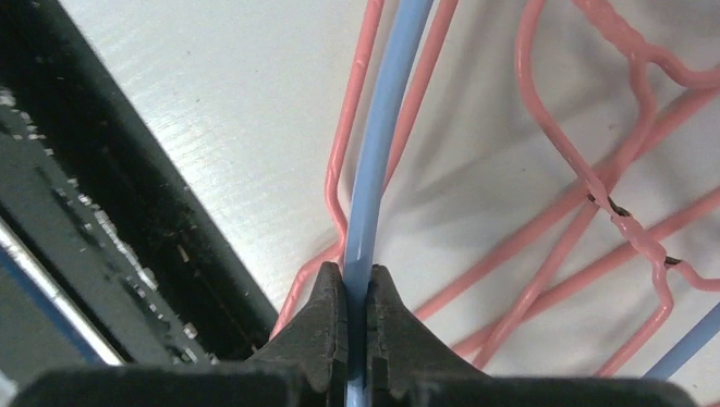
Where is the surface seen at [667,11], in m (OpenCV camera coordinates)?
(0.080, -0.050, 0.121)

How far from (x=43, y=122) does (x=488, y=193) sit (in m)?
0.164

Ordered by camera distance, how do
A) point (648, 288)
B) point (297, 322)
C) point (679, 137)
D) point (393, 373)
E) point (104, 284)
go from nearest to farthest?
1. point (393, 373)
2. point (297, 322)
3. point (679, 137)
4. point (648, 288)
5. point (104, 284)

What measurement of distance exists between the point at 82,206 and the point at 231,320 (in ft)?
0.247

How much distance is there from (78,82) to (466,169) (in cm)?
14.4

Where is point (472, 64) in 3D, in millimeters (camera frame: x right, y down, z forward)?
(32, -40, 136)

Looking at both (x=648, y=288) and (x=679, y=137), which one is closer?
(x=679, y=137)

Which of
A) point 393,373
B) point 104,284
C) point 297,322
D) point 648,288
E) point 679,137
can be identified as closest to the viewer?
point 393,373

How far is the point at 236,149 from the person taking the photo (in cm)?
16.3

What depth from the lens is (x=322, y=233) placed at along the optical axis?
170 millimetres

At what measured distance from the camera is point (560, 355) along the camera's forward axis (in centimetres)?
17.0

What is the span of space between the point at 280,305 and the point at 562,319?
10.6 centimetres

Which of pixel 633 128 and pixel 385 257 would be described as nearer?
pixel 633 128

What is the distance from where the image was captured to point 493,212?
0.153 metres

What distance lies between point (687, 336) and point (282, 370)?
0.174m

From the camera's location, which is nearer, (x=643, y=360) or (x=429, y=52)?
(x=429, y=52)

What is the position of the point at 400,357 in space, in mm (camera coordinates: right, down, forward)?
(7, 26, 77)

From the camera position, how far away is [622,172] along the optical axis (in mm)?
140

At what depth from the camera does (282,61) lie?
0.483 ft

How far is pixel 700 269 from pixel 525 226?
57 mm

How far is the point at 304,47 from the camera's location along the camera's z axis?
144 mm

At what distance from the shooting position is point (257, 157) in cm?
16.3

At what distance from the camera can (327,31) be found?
141 mm
